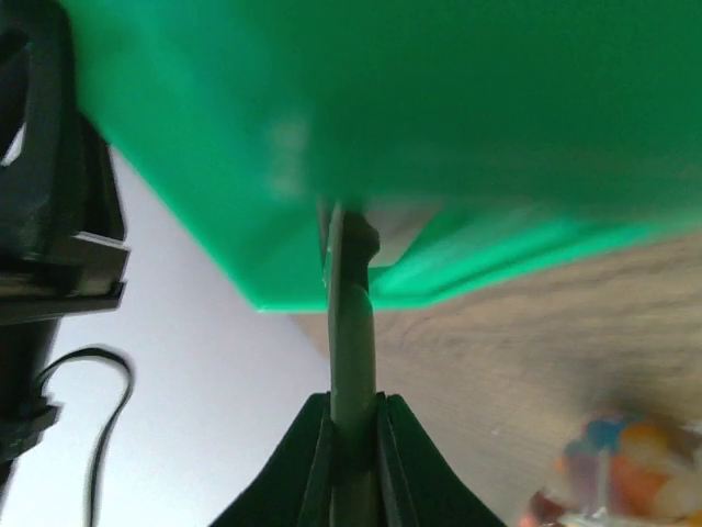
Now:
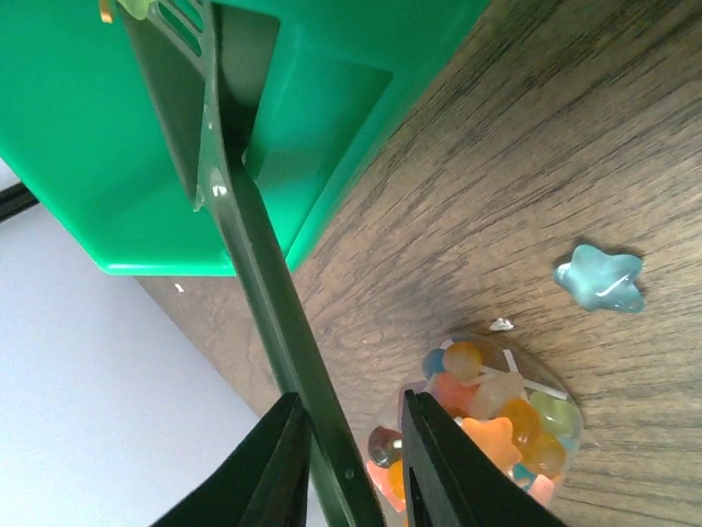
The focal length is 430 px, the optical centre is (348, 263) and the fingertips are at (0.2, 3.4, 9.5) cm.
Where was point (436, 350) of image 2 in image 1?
[607, 424]
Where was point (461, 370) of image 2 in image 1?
[642, 457]
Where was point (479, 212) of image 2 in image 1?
out of view
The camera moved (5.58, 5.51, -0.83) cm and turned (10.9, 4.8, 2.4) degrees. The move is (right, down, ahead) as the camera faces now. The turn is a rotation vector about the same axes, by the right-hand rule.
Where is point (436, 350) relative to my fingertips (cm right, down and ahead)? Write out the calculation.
Same point in image 1: (607, 424)
Lens distortion: small
Corrected for the turn = (607, 424) rotated by (-10.9, -4.8, -2.4) degrees = (589, 504)
Disparity in y = 504 - 350 = 154 px
Pixels from centre = 504 - 263 = 241 px
Depth = (focal length * move down - pixels from centre * move ahead) / disparity = (430 * 5.51 - 241 * (-0.83)) / 154 = (2369.3 - (-200.03)) / 154 = 2569.33 / 154 = 16.7 cm
Right of the camera = (x - centre x) * depth / focal length = (436 - 348) * 16.7 / 430 = 3.4 cm
Down from the camera = (y - centre y) * depth / focal length = (350 - 263) * 16.7 / 430 = 3.4 cm
From the fingertips = (right, down, depth) - fingertips = (3.4, 3.4, 16.7) - (0.2, 3.4, 9.5) = (3.2, 0.0, 7.2) cm
Between the fingers? no
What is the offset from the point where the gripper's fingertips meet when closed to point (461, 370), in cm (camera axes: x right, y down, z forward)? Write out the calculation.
Same point in image 1: (642, 457)
Lens distortion: small
Corrected for the turn = (642, 457) rotated by (-10.9, -4.8, -2.4) degrees = (629, 538)
Disparity in x = 629 - 461 = 168 px
Pixels from centre = 629 - 348 = 281 px
Depth = (focal length * move right - pixels from centre * move ahead) / disparity = (430 * 5.58 - 281 * (-0.83)) / 168 = (2399.4 - (-233.23)) / 168 = 2632.63 / 168 = 15.7 cm
Right of the camera = (x - centre x) * depth / focal length = (461 - 348) * 15.7 / 430 = 4.1 cm
Down from the camera = (y - centre y) * depth / focal length = (370 - 263) * 15.7 / 430 = 3.9 cm
From the fingertips = (right, down, depth) - fingertips = (4.1, 3.9, 15.7) - (0.2, 3.4, 9.5) = (3.9, 0.5, 6.2) cm
Between the fingers? no
